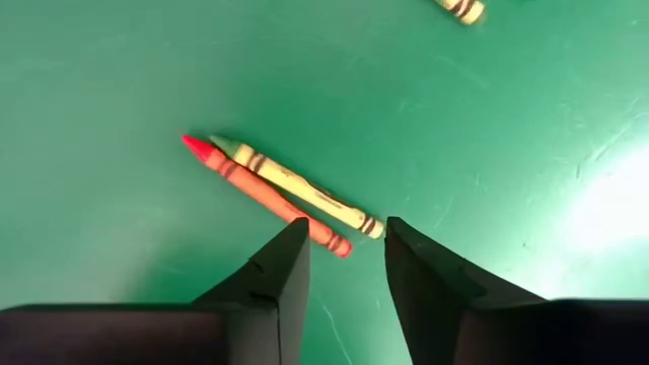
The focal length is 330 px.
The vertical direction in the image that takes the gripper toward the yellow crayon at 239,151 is up.
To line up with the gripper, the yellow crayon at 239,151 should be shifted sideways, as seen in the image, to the right.
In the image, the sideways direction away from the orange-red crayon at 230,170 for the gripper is right.
